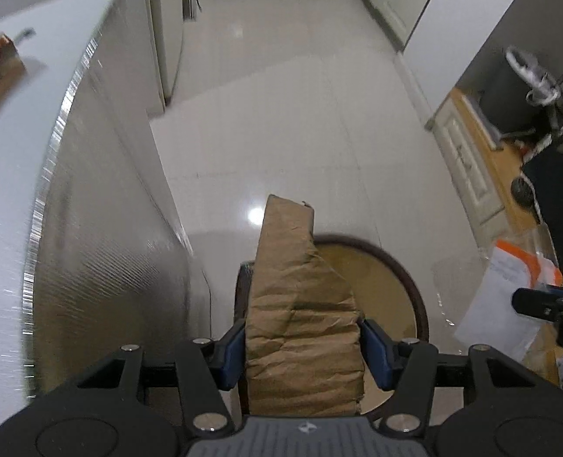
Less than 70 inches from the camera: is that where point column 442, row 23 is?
yes

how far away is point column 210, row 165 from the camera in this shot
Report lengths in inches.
41.7 inches

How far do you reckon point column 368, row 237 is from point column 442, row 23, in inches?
37.8 inches

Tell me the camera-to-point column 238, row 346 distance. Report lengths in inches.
4.7 inches

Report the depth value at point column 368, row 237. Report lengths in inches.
40.1 inches

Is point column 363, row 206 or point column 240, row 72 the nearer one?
point column 363, row 206

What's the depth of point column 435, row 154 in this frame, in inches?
47.9 inches

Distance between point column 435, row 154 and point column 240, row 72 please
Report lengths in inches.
34.7 inches

